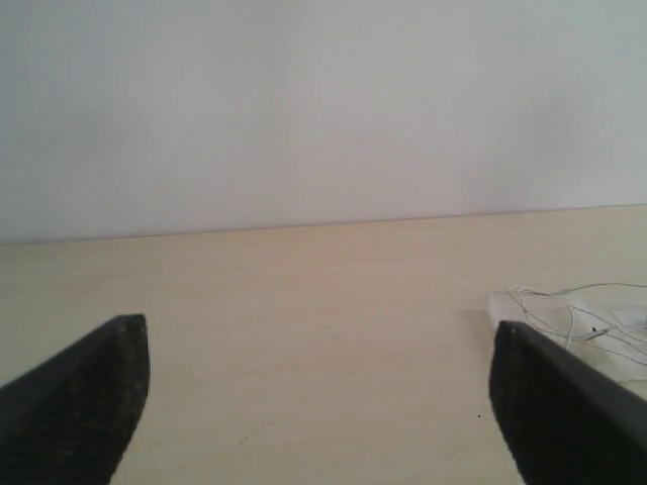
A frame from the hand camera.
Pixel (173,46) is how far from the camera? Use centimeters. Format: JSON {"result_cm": 58.6}
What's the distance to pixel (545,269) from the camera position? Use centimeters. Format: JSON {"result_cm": 61.0}
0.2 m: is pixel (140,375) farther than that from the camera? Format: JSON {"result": false}
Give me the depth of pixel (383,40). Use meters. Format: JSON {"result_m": 0.614}
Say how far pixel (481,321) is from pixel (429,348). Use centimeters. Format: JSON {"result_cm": 7.4}
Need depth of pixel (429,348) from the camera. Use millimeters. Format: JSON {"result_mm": 486}
